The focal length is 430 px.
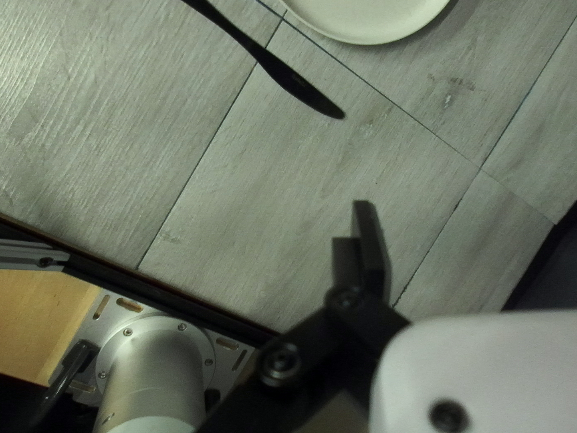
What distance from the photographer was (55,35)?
16.08 inches

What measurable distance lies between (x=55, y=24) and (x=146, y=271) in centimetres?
25.3

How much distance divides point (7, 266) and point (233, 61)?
28.2cm

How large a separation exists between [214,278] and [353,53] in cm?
29.7

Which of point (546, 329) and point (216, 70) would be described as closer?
point (546, 329)

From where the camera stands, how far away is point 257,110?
46.3cm

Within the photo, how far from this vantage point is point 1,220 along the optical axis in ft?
1.440

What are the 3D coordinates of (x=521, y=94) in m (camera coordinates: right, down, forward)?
(0.297, -0.156, 0.525)

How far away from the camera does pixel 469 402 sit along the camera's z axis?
0.218 ft

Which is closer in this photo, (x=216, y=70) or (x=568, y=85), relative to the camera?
(x=216, y=70)

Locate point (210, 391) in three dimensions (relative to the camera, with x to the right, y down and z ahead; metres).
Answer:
(-0.094, 0.212, 0.529)

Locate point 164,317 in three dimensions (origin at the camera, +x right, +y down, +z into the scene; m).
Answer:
(-0.133, 0.109, 0.476)

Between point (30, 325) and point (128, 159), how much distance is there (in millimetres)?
203

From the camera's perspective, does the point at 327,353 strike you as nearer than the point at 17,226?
Yes

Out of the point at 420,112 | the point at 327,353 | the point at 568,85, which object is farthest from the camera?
the point at 568,85

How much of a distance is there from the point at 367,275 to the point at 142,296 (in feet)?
1.357

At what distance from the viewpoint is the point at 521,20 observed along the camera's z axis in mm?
501

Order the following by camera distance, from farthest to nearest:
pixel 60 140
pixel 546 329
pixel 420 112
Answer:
1. pixel 420 112
2. pixel 60 140
3. pixel 546 329

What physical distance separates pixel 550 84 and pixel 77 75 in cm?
54.9

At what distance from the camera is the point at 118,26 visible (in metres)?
0.417

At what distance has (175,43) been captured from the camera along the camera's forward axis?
430 mm

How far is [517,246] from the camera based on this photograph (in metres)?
0.584

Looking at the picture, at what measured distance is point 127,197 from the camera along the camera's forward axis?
1.503 feet
